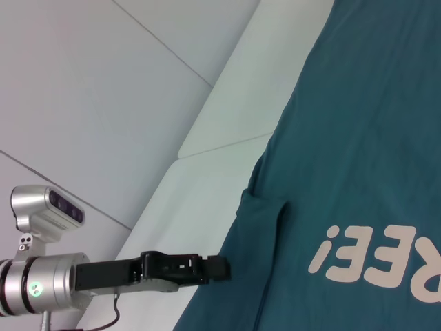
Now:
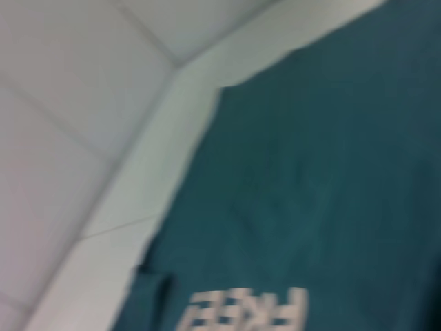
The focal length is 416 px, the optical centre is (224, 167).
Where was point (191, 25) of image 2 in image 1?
out of view
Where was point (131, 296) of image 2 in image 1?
[242, 221]
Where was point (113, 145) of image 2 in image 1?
[212, 61]
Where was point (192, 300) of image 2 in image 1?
[324, 233]
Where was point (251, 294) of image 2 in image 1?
[421, 234]
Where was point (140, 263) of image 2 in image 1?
[250, 186]
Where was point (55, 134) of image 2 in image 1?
[154, 44]
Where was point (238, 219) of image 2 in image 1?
[390, 139]
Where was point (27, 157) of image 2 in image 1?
[126, 68]
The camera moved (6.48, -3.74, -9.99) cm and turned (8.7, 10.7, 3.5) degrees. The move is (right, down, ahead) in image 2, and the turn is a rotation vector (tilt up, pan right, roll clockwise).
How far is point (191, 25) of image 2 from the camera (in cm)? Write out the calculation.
Match in image 1: out of view, so can't triangulate
Estimated depth ≈ 115.2 cm
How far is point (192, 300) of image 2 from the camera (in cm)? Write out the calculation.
Match in image 1: (324, 233)
Lens distortion: small
With the camera's turn undone = (324, 233) rotated by (-8.7, -10.7, -3.5) degrees = (252, 293)
Parallax in x = 252 - 192 = 60 px
Pixels from centre = 252 - 224 = 28 px
Depth = (focal length · move right - pixels from centre · move ahead) / parallax = (416 · 6.48 - 28 · (-9.99)) / 60 = (2695.68 - (-279.72)) / 60 = 2975.4 / 60 = 49.6 cm
